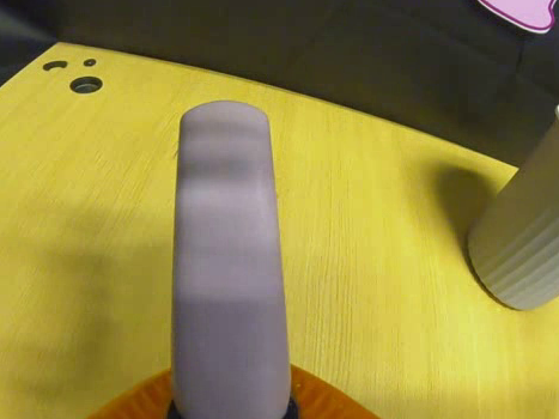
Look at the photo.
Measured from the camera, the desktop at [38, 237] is 346 millimetres away.
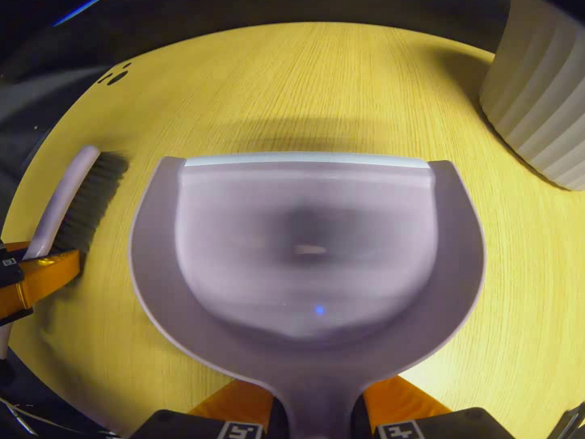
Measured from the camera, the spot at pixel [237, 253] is 153 millimetres away.
